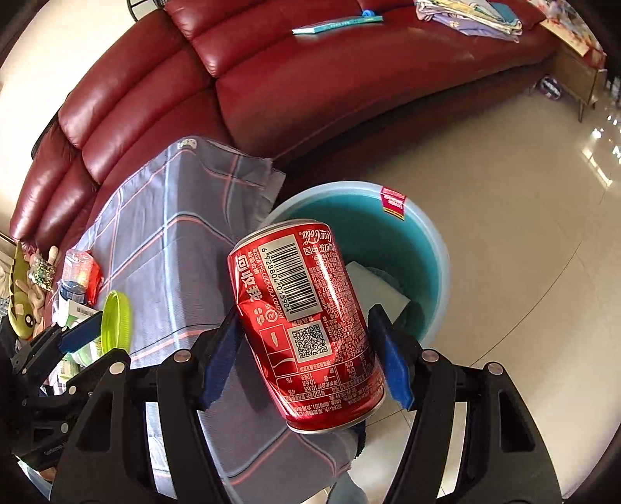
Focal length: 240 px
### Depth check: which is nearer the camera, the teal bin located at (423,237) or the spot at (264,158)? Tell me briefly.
The teal bin located at (423,237) sits closer.

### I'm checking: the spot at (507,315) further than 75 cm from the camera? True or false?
false

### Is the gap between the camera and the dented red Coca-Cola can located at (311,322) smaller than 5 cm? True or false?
false

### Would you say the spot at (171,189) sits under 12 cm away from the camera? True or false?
false

